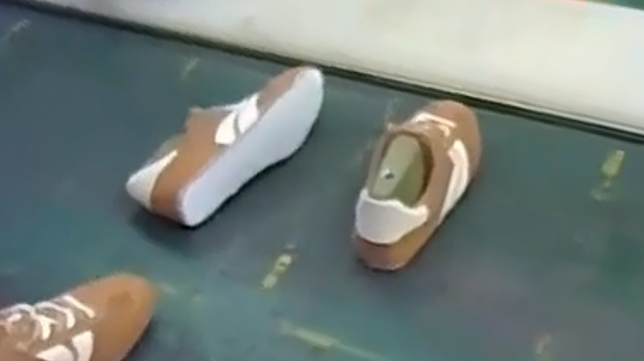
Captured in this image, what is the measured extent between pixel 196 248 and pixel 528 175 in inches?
14.48

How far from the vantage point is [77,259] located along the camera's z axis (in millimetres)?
1015

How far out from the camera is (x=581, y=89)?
4.088ft

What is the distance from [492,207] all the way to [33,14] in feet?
2.417

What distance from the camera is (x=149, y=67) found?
4.107 feet

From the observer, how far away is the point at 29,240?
41.05 inches

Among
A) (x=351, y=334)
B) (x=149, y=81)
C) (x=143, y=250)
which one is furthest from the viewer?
(x=149, y=81)

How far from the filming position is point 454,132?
1081mm

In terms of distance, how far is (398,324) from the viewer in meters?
0.907

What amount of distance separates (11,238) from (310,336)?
0.366m

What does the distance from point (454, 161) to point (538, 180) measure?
107mm

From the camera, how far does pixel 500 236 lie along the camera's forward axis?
3.310 ft

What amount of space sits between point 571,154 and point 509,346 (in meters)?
0.307

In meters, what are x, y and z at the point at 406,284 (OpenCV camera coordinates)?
(0.082, 0.101, 0.960)

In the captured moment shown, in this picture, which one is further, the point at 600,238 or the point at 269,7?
the point at 269,7

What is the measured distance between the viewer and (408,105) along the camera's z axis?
1188 mm

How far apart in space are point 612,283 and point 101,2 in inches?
30.75

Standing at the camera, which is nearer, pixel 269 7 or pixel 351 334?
pixel 351 334

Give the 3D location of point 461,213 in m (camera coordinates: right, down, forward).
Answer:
(0.145, 0.034, 1.036)

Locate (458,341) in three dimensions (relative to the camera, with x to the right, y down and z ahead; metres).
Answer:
(0.121, 0.143, 0.889)

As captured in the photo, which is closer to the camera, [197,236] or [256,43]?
[197,236]

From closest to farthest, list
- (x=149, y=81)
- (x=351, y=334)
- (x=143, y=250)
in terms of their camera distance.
(x=351, y=334) < (x=143, y=250) < (x=149, y=81)

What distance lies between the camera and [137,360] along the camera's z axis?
2.872 feet
